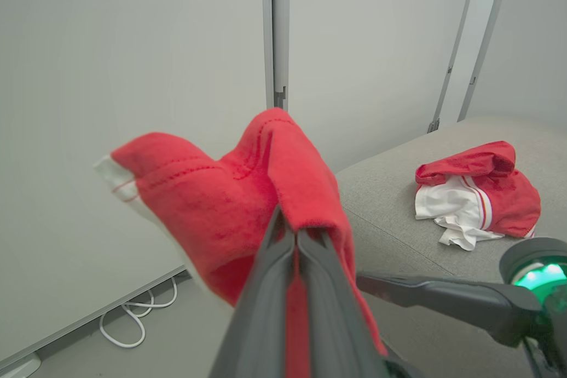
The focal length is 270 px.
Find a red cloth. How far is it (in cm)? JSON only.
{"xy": [484, 163], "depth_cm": 41.2}
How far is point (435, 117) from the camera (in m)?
1.46
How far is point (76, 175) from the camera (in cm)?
47.7
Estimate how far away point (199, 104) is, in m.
0.58
